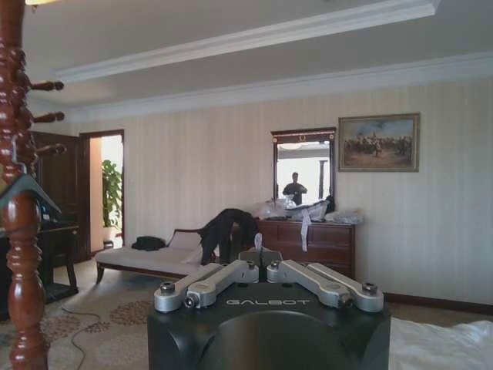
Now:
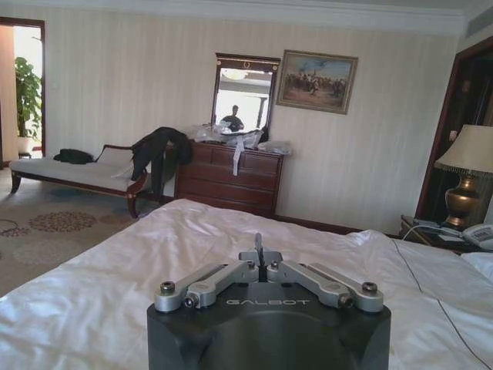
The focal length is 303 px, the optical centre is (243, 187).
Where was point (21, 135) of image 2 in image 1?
[105, 225]
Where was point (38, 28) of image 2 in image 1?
[120, 135]
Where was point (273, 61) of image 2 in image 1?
[329, 130]
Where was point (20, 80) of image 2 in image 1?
[105, 178]
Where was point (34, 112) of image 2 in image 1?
[116, 204]
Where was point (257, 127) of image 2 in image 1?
[321, 196]
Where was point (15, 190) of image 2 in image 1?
[99, 281]
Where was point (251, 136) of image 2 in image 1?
[316, 207]
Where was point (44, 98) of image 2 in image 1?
[123, 192]
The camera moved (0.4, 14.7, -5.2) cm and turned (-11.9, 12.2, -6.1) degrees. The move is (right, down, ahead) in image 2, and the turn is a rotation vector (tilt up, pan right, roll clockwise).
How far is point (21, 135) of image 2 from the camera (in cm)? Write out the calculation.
Same point in image 1: (105, 225)
Lens distortion: small
With the camera's turn undone = (105, 225) rotated by (11.9, -12.2, 6.1) degrees = (17, 142)
Parallax in y = 142 − 135 = 7 px, too small to triangulate
Depth by eye ≈ 528.1 cm
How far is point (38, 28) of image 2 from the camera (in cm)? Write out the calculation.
Same point in image 1: (120, 135)
Lens distortion: small
With the camera's turn undone = (120, 135) rotated by (11.9, -12.2, 6.1) degrees = (35, 36)
Parallax in y = 36 − 28 = 8 px, too small to triangulate
Depth by eye ≈ 395.9 cm
